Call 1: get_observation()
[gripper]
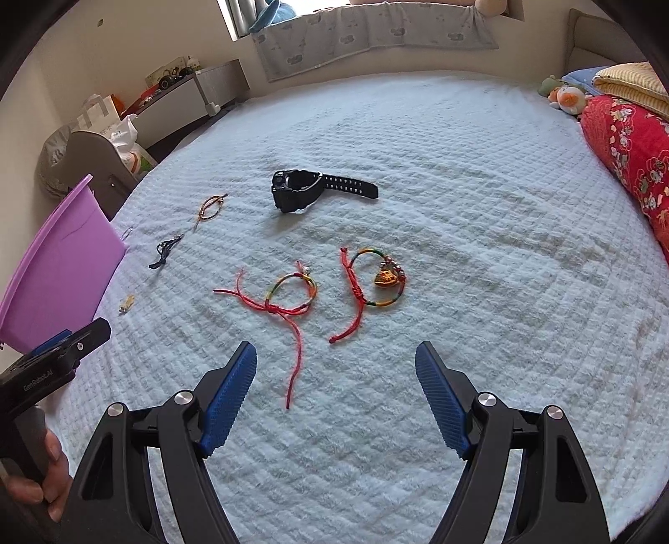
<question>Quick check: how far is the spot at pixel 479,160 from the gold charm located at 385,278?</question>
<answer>~11.0 in</answer>
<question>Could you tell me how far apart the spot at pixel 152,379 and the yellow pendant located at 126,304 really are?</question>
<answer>My estimate is 6.5 in.</answer>
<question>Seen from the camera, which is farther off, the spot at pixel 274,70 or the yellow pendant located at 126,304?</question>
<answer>the spot at pixel 274,70</answer>
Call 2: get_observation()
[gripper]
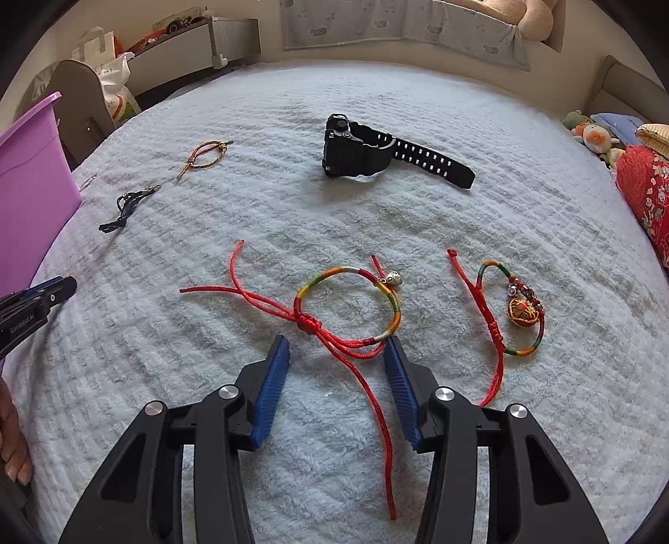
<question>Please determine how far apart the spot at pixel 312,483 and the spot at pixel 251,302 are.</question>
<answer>They're about 3.6 in apart.</answer>
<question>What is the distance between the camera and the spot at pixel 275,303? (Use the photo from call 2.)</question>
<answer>Roughly 5.1 in.</answer>
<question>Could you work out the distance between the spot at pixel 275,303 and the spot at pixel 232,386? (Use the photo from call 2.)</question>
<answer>They're about 2.2 in apart.</answer>
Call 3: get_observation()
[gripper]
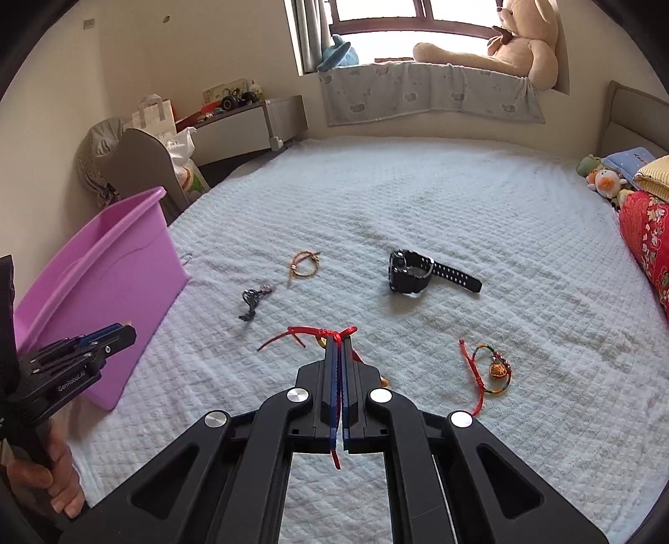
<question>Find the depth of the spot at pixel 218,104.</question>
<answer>It's 36.8 in away.</answer>
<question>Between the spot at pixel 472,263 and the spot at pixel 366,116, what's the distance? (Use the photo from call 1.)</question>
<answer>Close to 18.4 in.</answer>
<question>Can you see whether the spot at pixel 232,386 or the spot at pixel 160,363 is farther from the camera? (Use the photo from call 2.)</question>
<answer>The spot at pixel 160,363, by depth.</answer>
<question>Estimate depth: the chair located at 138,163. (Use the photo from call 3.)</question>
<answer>25.3 in or so.</answer>
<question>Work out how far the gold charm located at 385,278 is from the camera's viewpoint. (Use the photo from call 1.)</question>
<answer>8.5 in from the camera.</answer>
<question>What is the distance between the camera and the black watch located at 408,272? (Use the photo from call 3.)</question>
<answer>It's about 12.6 in away.</answer>
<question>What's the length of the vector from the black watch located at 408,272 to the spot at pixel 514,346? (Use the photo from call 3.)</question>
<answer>They're about 6.6 in apart.</answer>
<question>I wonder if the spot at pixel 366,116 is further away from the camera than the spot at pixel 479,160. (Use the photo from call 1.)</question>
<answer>yes</answer>
